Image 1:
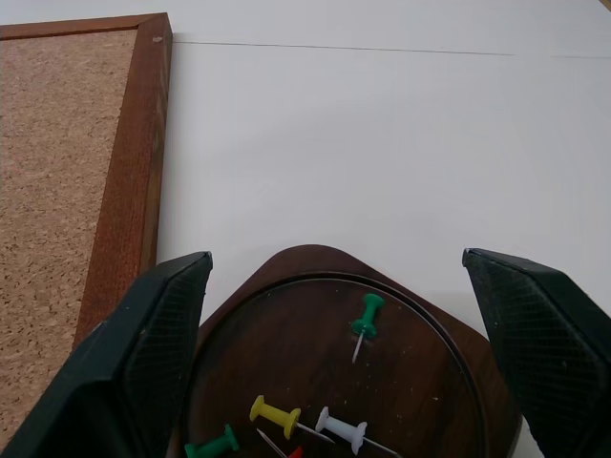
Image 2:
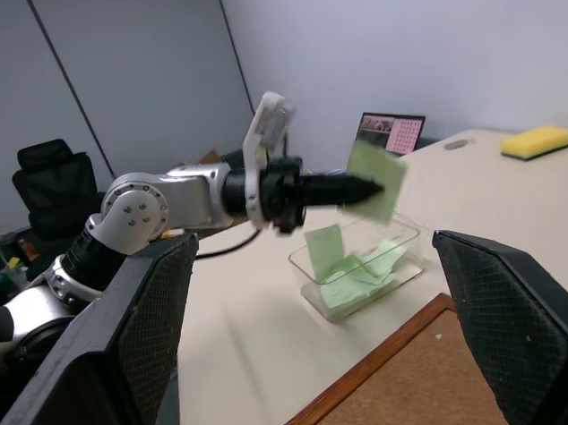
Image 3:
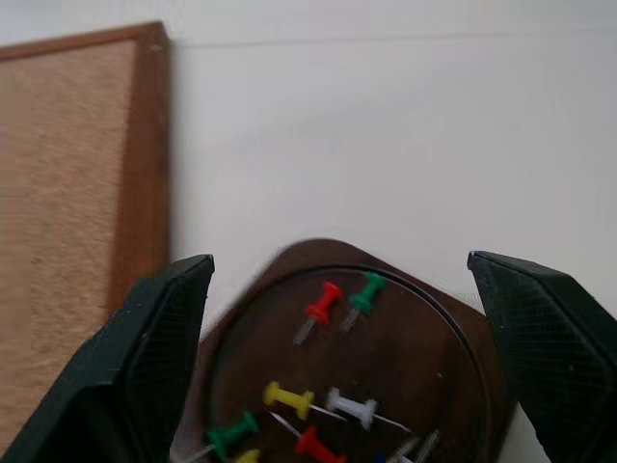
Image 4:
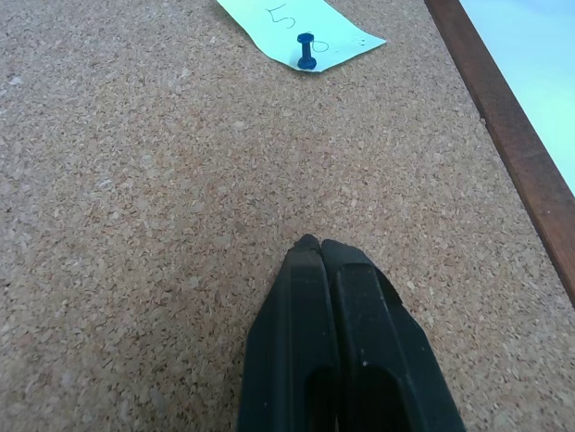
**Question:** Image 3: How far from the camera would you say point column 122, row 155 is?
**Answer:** roughly 18.3 centimeters

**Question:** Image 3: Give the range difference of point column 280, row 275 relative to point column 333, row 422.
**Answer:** roughly 2.5 centimeters

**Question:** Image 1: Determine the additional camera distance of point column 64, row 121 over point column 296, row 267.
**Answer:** roughly 5.5 centimeters

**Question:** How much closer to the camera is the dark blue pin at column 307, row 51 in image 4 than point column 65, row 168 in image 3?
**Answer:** 4.2 centimeters

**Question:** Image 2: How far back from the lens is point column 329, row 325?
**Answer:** roughly 38.4 centimeters

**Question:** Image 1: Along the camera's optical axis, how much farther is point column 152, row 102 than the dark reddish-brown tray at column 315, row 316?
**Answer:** roughly 6.0 centimeters

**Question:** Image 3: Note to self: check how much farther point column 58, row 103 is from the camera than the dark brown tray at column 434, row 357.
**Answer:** roughly 9.9 centimeters

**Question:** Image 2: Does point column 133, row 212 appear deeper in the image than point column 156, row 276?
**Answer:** yes

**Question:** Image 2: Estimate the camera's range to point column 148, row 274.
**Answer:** roughly 7.1 centimeters

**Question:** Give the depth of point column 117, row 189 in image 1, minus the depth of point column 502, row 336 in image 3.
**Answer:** 6.5 centimeters

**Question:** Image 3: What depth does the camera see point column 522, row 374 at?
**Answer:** roughly 8.0 centimeters

